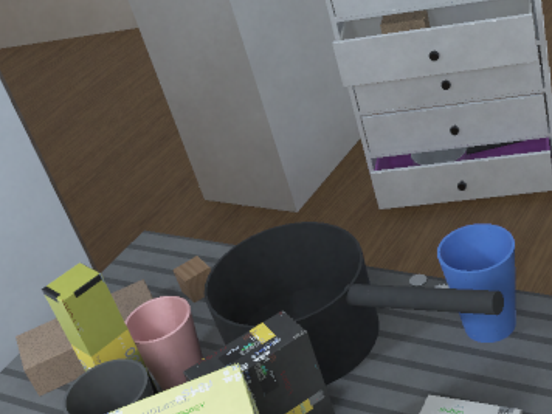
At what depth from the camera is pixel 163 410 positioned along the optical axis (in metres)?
0.697

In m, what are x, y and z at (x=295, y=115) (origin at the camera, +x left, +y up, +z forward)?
(-0.059, 0.271, 2.863)

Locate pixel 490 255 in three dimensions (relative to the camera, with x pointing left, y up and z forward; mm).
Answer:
(-222, -50, 975)

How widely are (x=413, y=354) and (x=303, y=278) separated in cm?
18.1

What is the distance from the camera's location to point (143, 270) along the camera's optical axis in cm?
125.1

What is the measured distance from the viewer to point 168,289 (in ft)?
3.947

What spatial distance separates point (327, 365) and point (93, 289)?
0.242 m

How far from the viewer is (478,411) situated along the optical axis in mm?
851

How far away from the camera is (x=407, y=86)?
2619 millimetres

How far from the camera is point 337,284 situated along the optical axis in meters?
1.104

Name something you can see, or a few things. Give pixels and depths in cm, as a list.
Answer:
- cup (169, 348): 99.0 cm
- block (193, 278): 115.1 cm
- pot (310, 281): 111.5 cm

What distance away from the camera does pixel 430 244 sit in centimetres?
262.8

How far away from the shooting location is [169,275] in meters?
1.227
